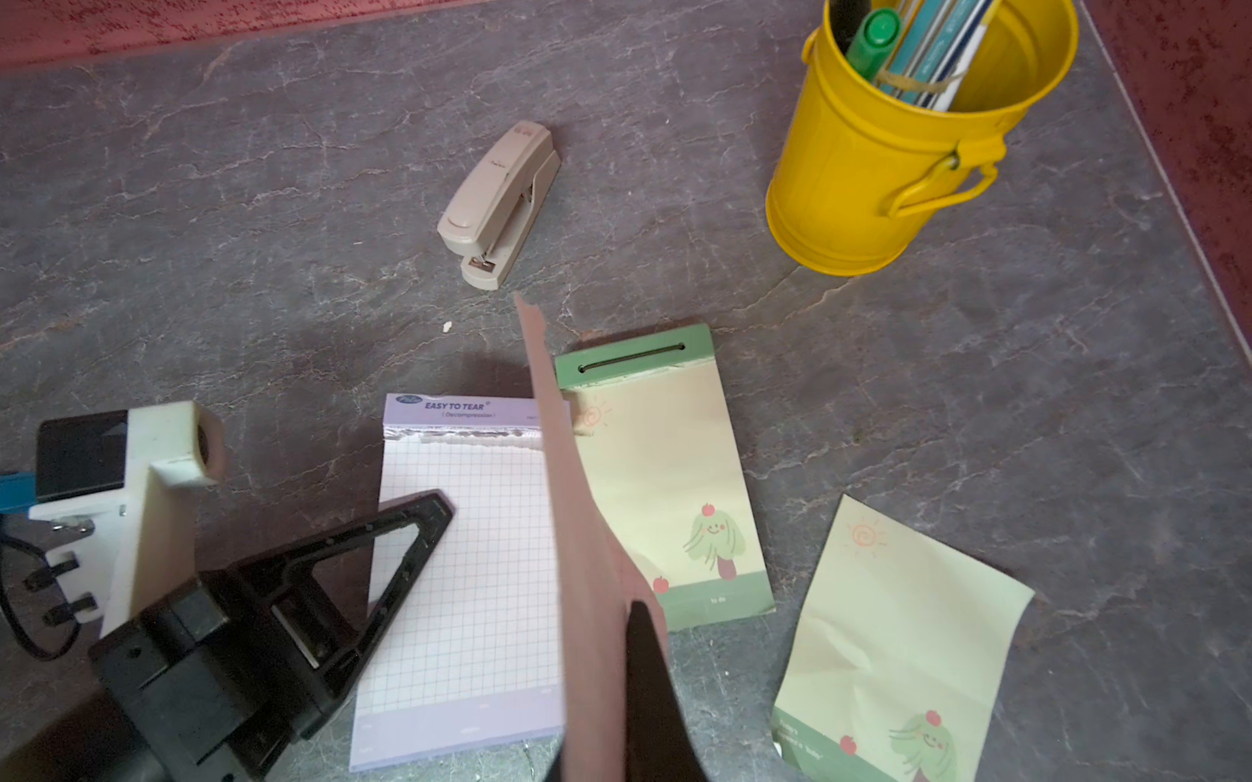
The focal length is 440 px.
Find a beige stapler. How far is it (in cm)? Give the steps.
Location: (489, 218)
Edge pixels: (463, 182), (534, 220)
Span in the image = √((534 - 463)² + (220 - 182)²) = 81 px
Physical span ≈ 5.0 cm
Distance from the camera = focal length · physical span / span in the image = 440 · 5.0 / 81 = 27.2 cm
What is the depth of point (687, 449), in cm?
24.0
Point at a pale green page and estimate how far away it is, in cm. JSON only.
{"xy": [910, 614], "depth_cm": 21.8}
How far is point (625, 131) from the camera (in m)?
0.321
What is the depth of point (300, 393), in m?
0.288
